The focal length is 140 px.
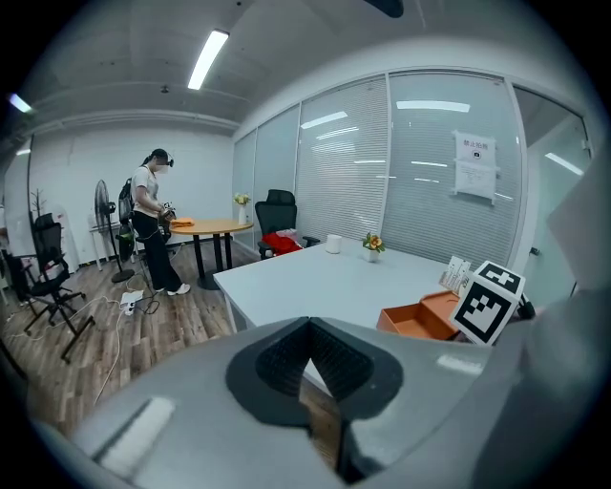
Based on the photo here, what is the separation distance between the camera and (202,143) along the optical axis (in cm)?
231.0

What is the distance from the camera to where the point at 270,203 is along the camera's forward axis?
4.863 ft

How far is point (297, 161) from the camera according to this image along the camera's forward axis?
1.593m

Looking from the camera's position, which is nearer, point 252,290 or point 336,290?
point 252,290

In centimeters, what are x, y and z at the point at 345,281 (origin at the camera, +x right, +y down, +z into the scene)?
(13.5, 12.6, 50.5)

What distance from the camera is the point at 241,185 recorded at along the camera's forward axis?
8.627 ft

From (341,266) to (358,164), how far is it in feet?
3.365

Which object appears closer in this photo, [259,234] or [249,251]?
[259,234]

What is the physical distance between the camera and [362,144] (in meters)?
1.079

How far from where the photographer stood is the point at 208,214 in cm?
278.6

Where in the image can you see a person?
[153,224]

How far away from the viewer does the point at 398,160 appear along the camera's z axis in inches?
36.57

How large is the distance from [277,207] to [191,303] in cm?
137.2

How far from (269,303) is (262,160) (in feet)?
7.707

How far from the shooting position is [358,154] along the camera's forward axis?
1.126 meters

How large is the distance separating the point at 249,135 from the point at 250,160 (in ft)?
1.817

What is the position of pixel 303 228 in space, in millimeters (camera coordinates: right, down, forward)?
(-56, -215, 1727)

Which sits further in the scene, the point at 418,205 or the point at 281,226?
the point at 281,226
